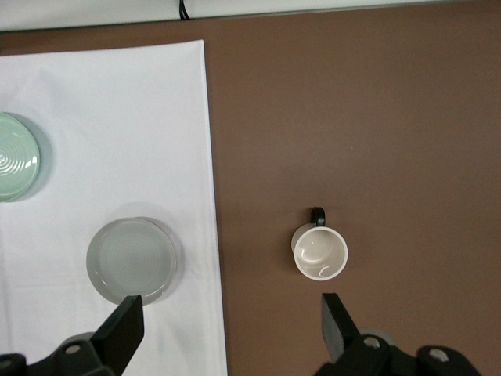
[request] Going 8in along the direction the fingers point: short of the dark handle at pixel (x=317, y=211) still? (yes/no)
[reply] yes
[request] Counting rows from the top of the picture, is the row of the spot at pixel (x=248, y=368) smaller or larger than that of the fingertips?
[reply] larger
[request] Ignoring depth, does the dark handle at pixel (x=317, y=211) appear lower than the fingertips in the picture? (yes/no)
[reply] no
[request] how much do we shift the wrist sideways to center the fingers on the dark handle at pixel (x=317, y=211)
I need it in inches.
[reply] 5.5in to the right
